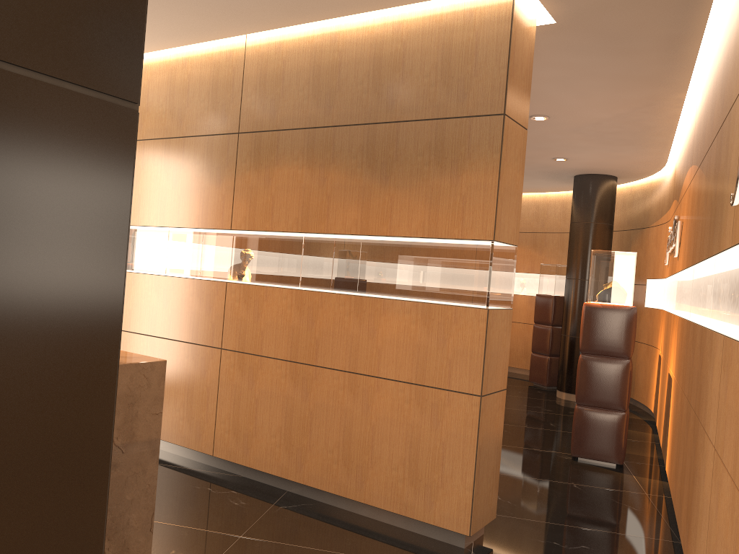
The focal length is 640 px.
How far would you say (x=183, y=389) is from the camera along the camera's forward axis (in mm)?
5135

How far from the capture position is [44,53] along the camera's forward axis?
810 millimetres

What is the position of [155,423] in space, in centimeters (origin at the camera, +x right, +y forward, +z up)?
(-93, 278, -63)

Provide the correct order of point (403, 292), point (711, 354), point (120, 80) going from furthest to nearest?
point (403, 292) → point (711, 354) → point (120, 80)

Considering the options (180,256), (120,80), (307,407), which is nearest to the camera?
(120,80)

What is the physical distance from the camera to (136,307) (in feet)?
18.0

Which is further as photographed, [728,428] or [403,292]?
[403,292]

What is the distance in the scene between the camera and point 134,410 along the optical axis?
105 inches

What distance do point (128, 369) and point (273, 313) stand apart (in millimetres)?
2040

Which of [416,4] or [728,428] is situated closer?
[728,428]

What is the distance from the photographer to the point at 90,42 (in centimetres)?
86

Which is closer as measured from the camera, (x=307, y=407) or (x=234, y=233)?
(x=307, y=407)

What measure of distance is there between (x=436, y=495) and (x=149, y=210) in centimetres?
335

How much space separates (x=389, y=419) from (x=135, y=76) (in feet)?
11.2

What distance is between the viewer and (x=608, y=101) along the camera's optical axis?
5718 millimetres

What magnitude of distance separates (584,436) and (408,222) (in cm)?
319

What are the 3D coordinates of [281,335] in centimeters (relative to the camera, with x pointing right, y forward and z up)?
(-63, 461, -42)

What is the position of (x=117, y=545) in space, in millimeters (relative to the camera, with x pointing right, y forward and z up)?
(-1046, 2655, -1115)

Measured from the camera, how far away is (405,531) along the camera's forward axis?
4.02m

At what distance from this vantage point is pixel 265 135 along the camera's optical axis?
4766 mm

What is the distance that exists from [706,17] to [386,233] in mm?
2336

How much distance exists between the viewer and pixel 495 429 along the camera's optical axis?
157 inches

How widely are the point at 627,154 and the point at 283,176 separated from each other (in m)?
4.99
